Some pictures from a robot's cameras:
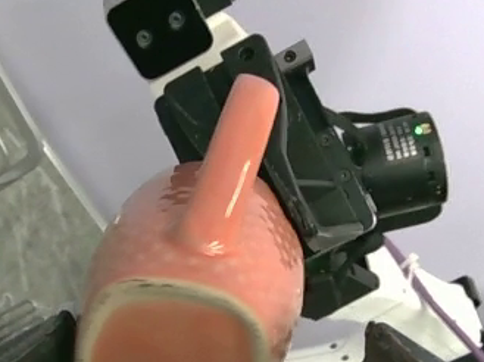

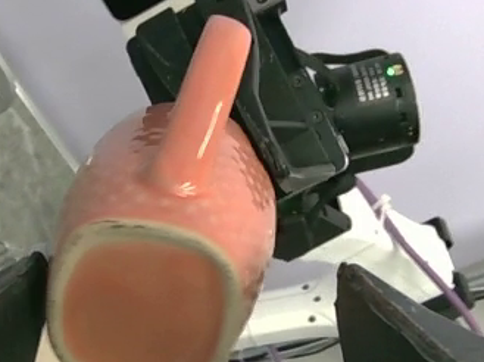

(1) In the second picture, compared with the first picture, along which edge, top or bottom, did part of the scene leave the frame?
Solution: top
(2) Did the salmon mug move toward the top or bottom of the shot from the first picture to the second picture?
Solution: top
